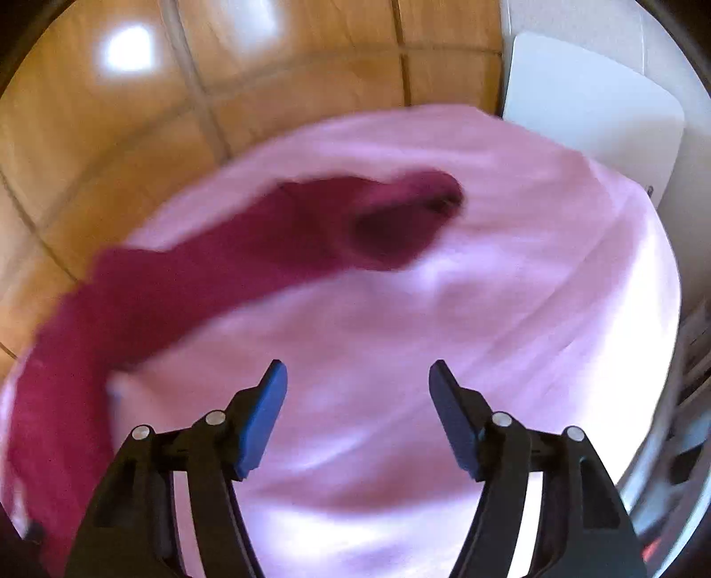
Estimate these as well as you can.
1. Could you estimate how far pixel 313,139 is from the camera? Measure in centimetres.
approximately 33.6 cm
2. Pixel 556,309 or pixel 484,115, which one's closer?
pixel 556,309
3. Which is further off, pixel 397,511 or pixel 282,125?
pixel 282,125
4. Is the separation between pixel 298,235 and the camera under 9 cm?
no
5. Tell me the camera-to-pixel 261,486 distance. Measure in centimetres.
approximately 11.1 cm
